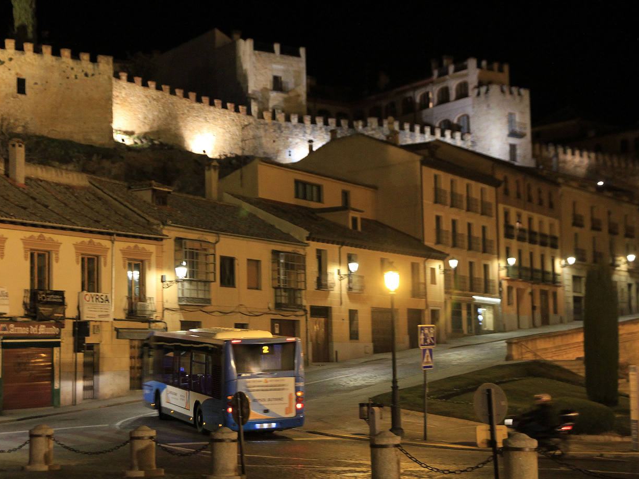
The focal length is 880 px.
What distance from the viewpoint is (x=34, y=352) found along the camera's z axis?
2723cm

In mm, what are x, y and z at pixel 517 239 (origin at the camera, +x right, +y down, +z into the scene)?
(12606, 0, 55920)

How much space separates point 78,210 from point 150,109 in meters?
44.6

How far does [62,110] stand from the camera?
67617 mm

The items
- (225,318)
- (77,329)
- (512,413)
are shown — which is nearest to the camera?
(512,413)

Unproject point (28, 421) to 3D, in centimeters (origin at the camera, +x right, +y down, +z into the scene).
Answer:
(-789, 494, 2378)

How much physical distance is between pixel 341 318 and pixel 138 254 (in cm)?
1202

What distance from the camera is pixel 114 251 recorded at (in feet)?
98.2

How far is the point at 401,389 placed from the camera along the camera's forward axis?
1065 inches

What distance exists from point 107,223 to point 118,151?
1559 inches

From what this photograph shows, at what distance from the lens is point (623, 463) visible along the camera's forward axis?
55.5 feet

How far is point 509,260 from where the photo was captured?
48694 millimetres

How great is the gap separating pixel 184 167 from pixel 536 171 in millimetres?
27055

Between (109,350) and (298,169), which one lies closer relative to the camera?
(109,350)

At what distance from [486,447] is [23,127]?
58.4 m

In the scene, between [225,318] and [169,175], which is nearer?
[225,318]

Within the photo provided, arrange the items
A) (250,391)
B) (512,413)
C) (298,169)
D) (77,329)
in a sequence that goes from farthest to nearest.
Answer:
(298,169), (77,329), (512,413), (250,391)

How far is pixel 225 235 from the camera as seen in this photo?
1361 inches

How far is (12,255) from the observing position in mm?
27013

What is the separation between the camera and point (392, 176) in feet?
160

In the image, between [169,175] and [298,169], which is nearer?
[298,169]

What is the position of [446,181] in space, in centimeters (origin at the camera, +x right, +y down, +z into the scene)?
(722, -332, 5003)

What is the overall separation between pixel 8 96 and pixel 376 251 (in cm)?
3637
